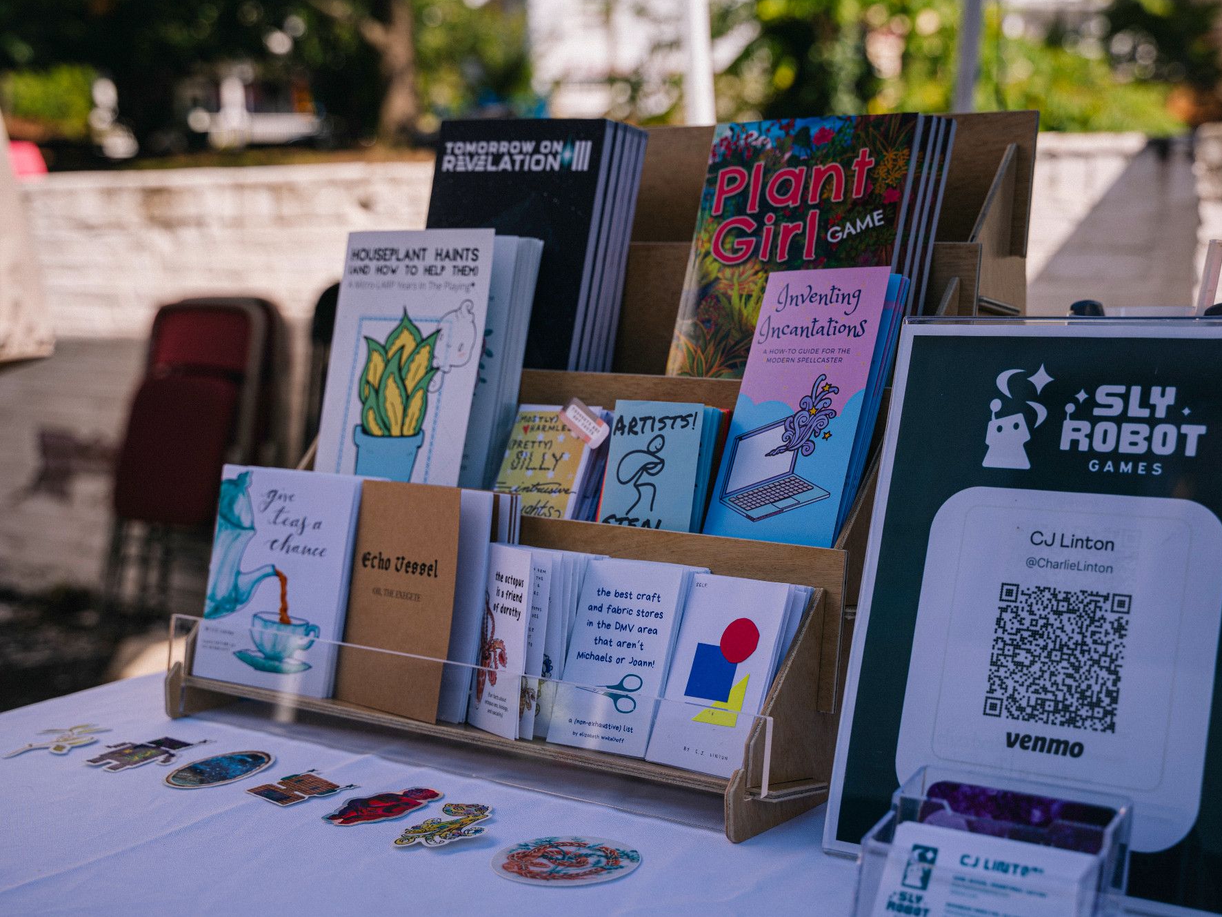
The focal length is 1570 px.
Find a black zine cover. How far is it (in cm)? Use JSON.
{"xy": [531, 205], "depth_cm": 126.9}
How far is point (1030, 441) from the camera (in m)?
0.962
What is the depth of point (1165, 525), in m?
0.910
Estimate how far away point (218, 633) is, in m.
1.194
